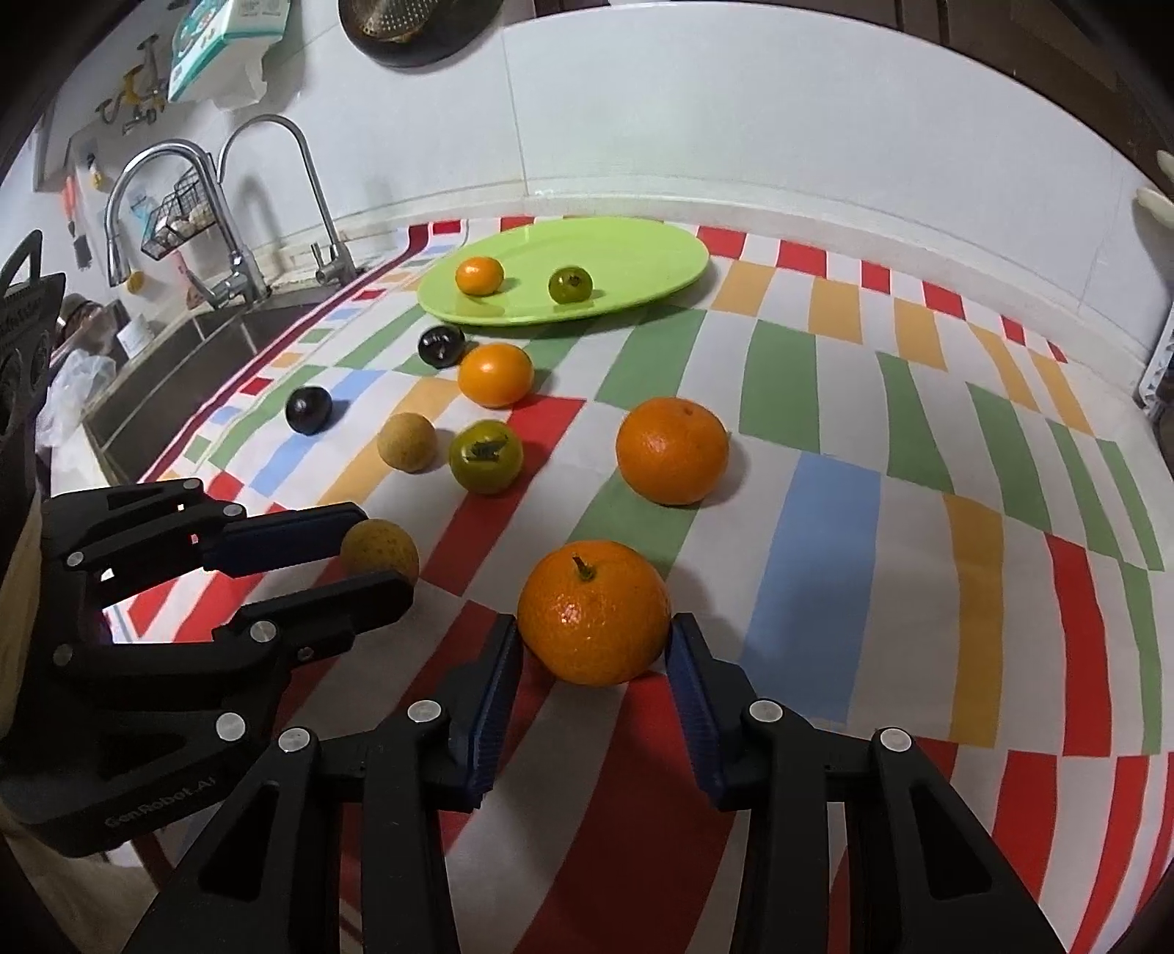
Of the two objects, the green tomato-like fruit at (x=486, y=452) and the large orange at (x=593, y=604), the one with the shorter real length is the green tomato-like fruit.
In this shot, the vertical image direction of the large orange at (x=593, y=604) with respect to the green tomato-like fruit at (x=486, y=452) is down.
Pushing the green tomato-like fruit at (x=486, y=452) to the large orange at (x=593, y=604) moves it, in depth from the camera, closer
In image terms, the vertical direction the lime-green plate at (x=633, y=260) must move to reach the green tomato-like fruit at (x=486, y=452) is down.
